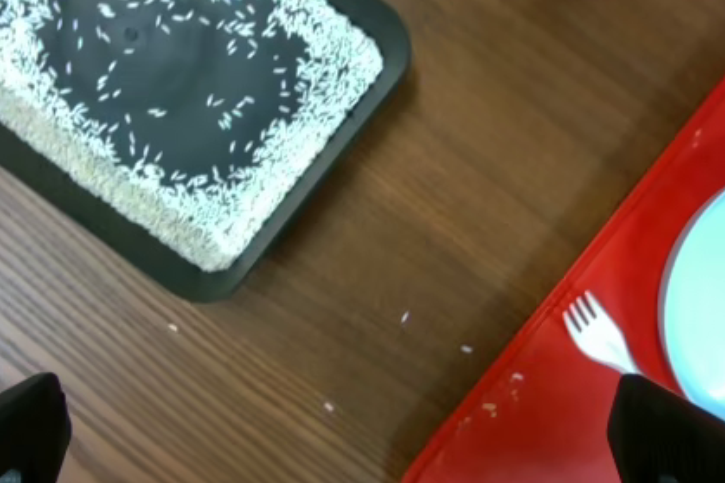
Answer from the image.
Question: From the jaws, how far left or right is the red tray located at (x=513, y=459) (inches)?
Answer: 4.2in right

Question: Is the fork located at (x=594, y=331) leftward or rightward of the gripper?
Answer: Right

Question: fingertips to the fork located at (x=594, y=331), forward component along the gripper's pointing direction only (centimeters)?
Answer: 20.6cm

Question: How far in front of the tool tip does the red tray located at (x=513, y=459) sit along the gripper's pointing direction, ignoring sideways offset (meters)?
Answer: 0.177m

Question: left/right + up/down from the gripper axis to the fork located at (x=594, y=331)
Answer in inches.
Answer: 6.1in right and 6.0in down

